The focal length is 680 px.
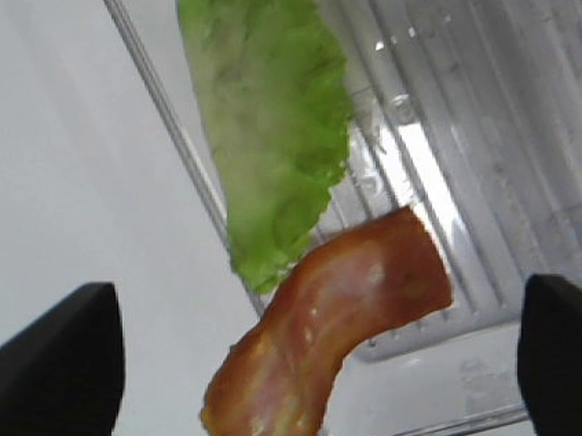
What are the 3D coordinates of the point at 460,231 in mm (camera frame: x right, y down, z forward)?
(65, 5, 260)

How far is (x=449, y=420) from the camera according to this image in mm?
241

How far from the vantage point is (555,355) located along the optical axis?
107mm

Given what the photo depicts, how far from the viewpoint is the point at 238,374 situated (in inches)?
8.37

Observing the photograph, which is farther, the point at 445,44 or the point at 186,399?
the point at 186,399

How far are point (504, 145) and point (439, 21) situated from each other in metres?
0.051

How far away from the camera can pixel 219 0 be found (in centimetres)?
21.7

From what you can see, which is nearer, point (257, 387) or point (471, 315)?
point (257, 387)

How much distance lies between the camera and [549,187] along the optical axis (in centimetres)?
24.7

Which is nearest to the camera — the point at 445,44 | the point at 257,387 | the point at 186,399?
the point at 257,387

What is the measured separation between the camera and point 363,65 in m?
0.248

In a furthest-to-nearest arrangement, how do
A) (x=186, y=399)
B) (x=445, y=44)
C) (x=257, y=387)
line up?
(x=186, y=399), (x=445, y=44), (x=257, y=387)

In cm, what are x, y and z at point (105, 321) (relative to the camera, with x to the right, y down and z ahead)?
(-3.0, 1.6, 11.3)

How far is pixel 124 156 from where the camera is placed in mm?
280

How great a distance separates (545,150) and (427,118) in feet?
0.144

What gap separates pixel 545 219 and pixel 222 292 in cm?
13.3

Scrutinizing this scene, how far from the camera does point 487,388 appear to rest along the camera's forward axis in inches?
9.85

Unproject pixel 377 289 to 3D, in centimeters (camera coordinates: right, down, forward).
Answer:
(3.4, 2.8, 26.9)

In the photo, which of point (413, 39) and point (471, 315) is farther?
point (471, 315)

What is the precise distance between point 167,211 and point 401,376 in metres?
0.117

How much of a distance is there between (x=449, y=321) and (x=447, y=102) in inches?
3.44

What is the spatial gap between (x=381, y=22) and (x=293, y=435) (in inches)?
5.67

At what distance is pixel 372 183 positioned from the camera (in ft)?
0.859
